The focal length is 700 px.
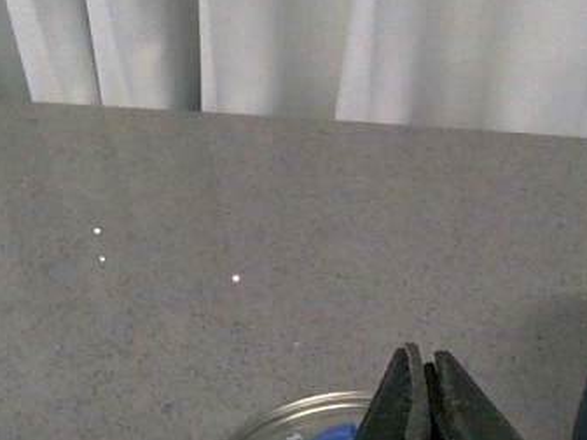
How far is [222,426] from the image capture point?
367mm

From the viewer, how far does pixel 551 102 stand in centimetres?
60.6

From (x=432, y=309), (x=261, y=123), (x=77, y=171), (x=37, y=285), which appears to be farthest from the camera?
(x=261, y=123)

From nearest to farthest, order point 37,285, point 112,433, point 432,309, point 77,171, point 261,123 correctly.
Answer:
point 112,433
point 432,309
point 37,285
point 77,171
point 261,123

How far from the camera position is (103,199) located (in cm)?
56.3

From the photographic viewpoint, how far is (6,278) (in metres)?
0.483

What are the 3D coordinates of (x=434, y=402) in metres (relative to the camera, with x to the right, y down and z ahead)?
(0.017, 0.022, 0.084)

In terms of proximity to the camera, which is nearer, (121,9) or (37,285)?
(37,285)

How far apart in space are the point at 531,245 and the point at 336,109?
24.5 centimetres

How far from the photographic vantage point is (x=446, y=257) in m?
0.482

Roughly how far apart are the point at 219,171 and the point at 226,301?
17.2cm

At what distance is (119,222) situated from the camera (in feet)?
1.758

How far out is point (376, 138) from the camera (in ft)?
2.095

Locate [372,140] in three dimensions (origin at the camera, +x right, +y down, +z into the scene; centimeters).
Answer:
(7.3, -7.3, 63.5)

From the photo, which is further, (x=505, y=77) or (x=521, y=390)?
(x=505, y=77)

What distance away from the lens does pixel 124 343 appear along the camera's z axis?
0.424 meters

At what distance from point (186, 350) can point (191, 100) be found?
0.340 metres

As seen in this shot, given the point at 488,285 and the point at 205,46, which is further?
the point at 205,46

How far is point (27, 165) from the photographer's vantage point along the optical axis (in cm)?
61.4

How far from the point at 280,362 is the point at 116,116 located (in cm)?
37.8

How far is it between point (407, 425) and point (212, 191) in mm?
498

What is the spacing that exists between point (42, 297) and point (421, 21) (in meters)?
0.371

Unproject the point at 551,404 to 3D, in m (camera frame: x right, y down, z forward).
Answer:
(0.140, 0.100, 0.366)
